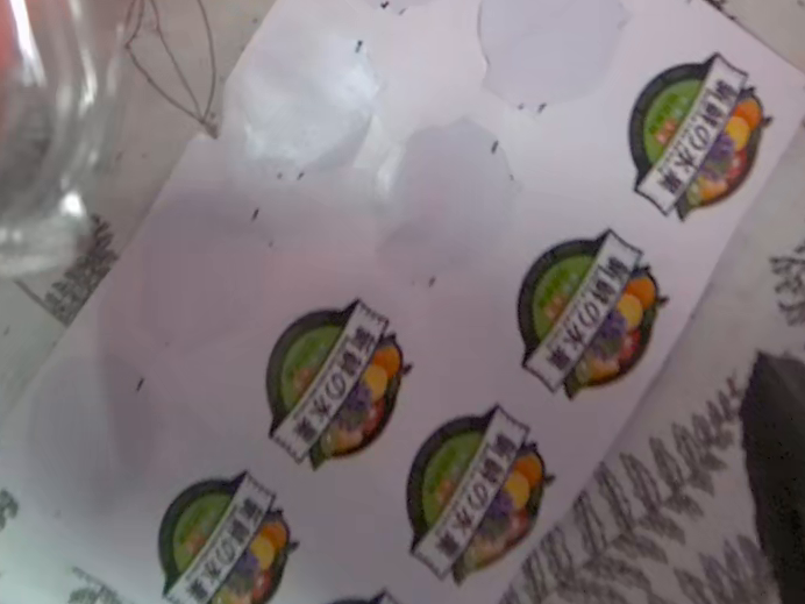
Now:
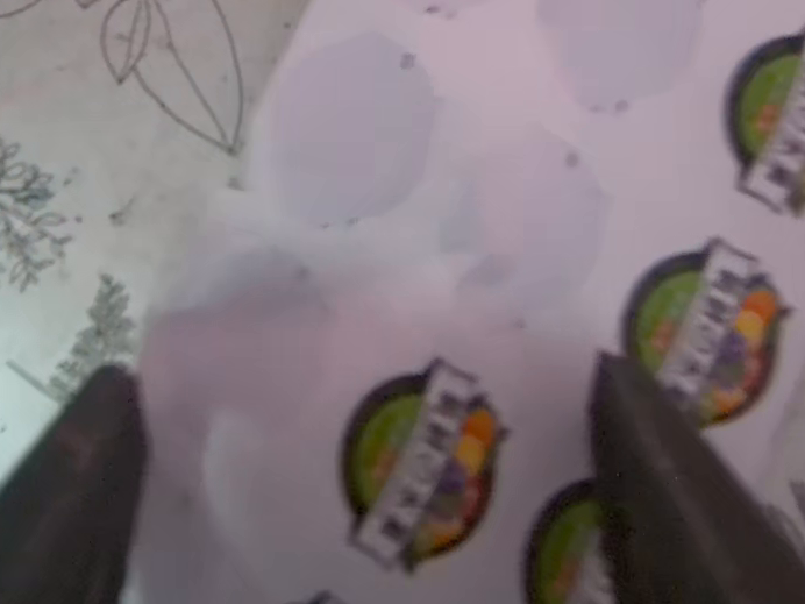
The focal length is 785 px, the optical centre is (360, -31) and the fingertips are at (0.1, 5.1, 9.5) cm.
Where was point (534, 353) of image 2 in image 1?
[441, 306]
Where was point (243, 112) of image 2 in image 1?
[214, 89]
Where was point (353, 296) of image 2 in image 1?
[294, 238]
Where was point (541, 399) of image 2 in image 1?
[442, 345]
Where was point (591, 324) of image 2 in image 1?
[493, 288]
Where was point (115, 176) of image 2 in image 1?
[107, 134]
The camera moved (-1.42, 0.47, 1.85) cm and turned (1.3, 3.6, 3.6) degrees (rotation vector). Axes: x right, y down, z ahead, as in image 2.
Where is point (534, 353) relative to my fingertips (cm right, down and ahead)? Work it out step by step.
In image 1: (441, 306)
Lens distortion: small
With the camera's turn undone = (441, 306) rotated by (-1.3, -3.6, -3.6) degrees = (414, 321)
Shift in x = 414 - 534 = -120 px
Pixels from centre = 414 - 360 = 54 px
Depth = (focal length * move right - pixels from centre * move ahead) / shift = (785 * (-1.42) - 54 * 1.85) / (-120) = (-1114.7 - 99.9) / (-120) = -1214.6 / (-120) = 10.1 cm
Right of the camera ≈ 2.2 cm
Down from the camera ≈ 4.6 cm
Offset = (right, down, depth) - fingertips = (2.2, 4.6, 10.1) - (0.1, 5.1, 9.5) = (2.1, -0.5, 0.6) cm
Is that point where the fingertips would close? maybe
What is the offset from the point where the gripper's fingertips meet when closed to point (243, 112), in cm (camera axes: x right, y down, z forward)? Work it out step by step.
In image 1: (214, 89)
Lens distortion: small
With the camera's turn undone = (214, 89) rotated by (-1.3, -3.6, -3.6) degrees = (170, 120)
Shift in x = 170 - 243 = -73 px
Pixels from centre = 170 - 360 = -190 px
Depth = (focal length * move right - pixels from centre * move ahead) / shift = (785 * (-1.42) - (-190) * 1.85) / (-73) = (-1114.7 - (-351.5)) / (-73) = -763.2 / (-73) = 10.5 cm
Right of the camera = (x - centre x) * depth / focal length = (243 - 360) * 10.5 / 785 = -1.6 cm
Down from the camera = (y - centre y) * depth / focal length = (112 - (-31)) * 10.5 / 785 = 1.9 cm
Offset = (right, down, depth) - fingertips = (-1.6, 1.9, 10.5) - (0.1, 5.1, 9.5) = (-1.7, -3.2, 1.0) cm
Is that point where the fingertips would close? no
